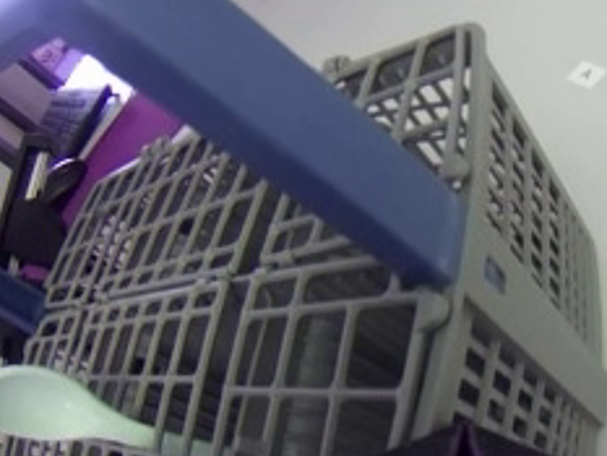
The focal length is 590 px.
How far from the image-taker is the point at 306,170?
0.093 metres

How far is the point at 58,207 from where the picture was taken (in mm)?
753

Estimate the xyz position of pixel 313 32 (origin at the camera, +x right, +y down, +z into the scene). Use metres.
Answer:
(0.003, -0.175, 0.516)

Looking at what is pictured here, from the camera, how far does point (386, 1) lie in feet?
1.508

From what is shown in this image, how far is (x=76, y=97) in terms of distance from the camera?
100.4 cm

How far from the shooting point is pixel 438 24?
0.390m

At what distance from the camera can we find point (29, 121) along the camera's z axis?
158.04 inches

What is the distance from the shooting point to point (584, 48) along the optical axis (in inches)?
11.23

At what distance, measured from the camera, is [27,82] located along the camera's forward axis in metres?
4.103

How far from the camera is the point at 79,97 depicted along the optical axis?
0.977 meters
